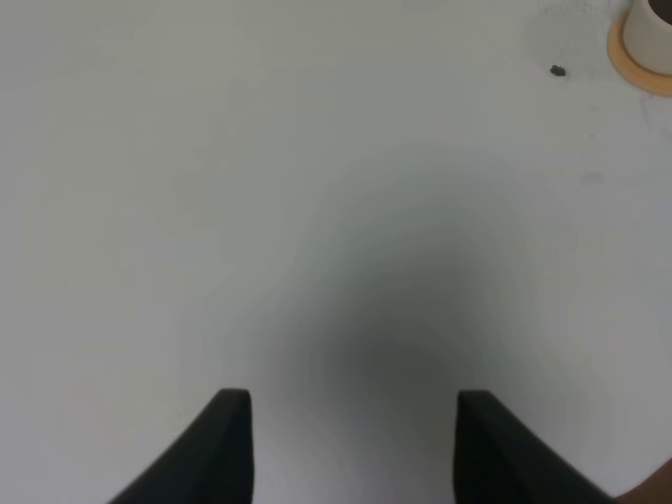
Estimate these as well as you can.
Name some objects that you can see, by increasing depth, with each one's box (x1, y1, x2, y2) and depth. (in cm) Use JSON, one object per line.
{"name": "white cup", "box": [623, 0, 672, 76], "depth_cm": 33.4}
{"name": "round wooden coaster", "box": [608, 13, 672, 97], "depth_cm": 34.9}

